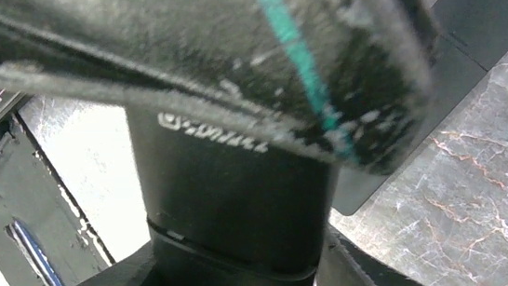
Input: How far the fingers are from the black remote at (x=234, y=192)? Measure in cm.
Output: 8.3 centimeters
